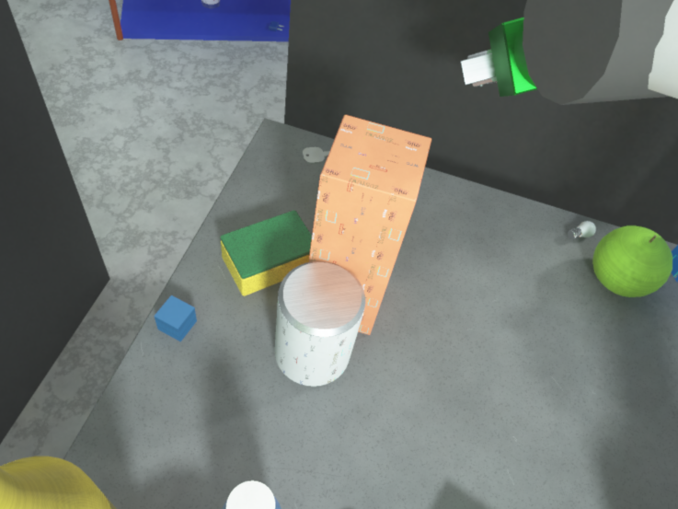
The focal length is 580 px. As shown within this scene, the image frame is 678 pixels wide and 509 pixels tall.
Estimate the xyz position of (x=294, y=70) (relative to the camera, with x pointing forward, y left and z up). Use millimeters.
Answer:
(835, 63, 262)

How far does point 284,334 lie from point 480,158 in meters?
0.486

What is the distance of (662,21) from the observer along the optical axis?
0.912 ft

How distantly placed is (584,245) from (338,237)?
0.368 meters

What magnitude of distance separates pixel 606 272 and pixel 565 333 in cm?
8.1

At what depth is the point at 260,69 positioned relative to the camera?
1.768 m

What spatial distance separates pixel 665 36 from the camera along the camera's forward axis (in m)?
0.279

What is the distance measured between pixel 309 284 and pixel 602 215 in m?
0.569

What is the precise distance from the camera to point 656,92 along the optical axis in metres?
0.314

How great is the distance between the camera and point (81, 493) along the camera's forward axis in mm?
297

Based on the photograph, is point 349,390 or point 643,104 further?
point 643,104

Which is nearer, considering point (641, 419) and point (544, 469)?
point (544, 469)

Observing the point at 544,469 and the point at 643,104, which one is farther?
the point at 643,104

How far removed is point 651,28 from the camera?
0.910 ft

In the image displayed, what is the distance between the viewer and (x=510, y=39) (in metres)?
0.461

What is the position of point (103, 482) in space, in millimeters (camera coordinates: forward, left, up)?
(486, 197, -191)

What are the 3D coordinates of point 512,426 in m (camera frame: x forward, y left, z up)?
(0.557, -0.167, -0.165)

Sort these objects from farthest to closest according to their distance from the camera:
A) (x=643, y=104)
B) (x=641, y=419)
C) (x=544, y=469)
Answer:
(x=643, y=104) > (x=641, y=419) > (x=544, y=469)

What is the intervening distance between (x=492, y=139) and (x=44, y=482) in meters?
0.707

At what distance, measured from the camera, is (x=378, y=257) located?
19.30 inches

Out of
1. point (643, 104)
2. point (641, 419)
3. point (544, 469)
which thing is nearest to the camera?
point (544, 469)

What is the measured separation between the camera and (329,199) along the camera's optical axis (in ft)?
1.474

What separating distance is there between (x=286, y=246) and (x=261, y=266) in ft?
0.118
